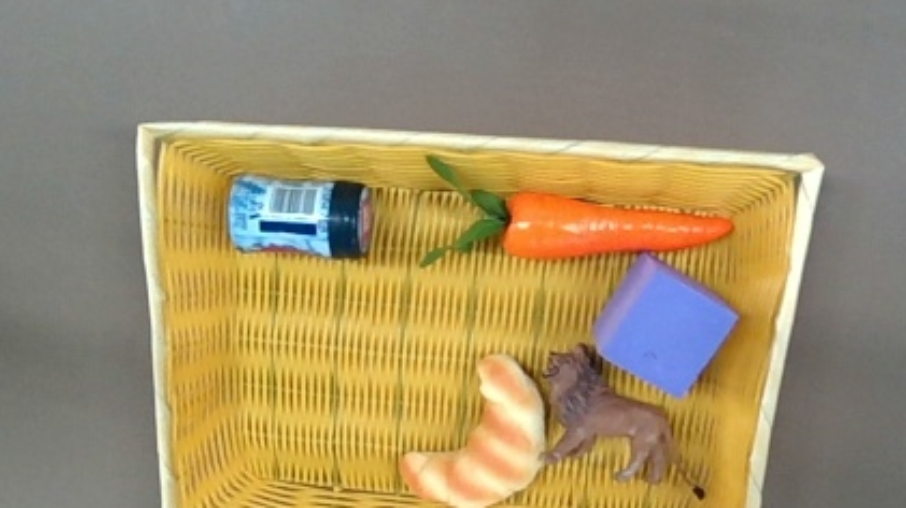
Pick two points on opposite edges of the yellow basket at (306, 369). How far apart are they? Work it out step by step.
Actual span: about 38.1 cm
Edges: (153, 350), (778, 383)
Span in pixels = sqrt((778 - 153)^2 + (383 - 350)^2) = 626 px
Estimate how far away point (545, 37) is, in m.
0.51
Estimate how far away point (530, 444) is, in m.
0.55
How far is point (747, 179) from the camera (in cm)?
48.0
